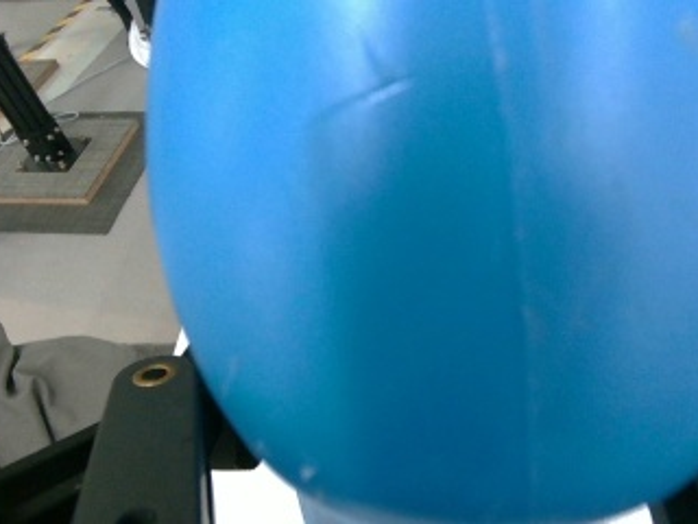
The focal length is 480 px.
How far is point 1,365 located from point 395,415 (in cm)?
46.9

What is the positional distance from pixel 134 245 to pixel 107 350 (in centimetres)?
98.5

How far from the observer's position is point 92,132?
1638 mm

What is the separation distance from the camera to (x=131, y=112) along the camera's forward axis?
68.36 inches

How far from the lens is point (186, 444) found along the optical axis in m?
0.066

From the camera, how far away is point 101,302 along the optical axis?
121.9cm

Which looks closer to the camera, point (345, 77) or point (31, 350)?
point (345, 77)

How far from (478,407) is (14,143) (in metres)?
1.996

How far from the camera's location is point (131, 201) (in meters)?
1.445

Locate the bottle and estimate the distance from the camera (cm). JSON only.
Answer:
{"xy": [467, 252], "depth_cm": 4.8}

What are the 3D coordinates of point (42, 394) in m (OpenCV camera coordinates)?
(-0.241, 0.104, 0.377)

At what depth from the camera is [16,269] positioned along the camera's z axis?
1307mm

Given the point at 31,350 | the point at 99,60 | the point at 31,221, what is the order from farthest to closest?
the point at 99,60
the point at 31,221
the point at 31,350

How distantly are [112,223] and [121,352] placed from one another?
109.3 cm

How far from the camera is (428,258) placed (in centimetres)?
4.8

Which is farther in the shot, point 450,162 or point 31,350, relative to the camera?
point 31,350

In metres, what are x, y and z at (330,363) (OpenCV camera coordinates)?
(-0.002, 0.011, 0.053)

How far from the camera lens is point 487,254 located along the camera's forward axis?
0.048 meters
